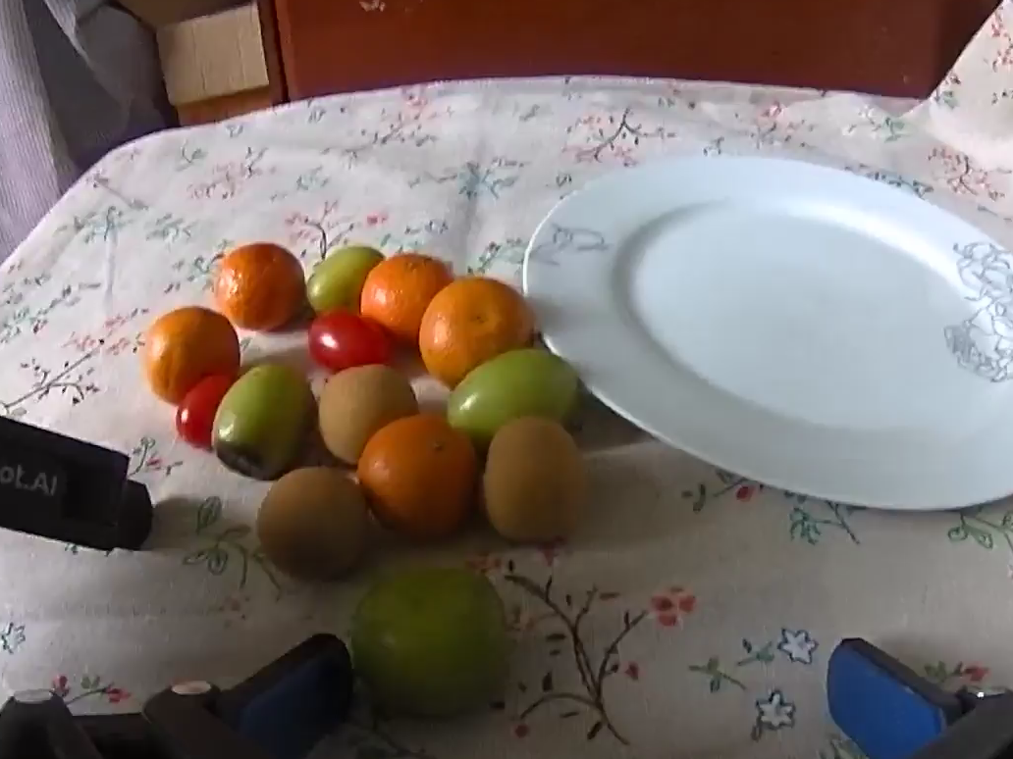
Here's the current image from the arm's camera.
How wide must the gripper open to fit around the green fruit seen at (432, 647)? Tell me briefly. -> Somewhere near 3.1 cm.
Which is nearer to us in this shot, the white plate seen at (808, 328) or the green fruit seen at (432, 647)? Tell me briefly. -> The green fruit, by the look of it.
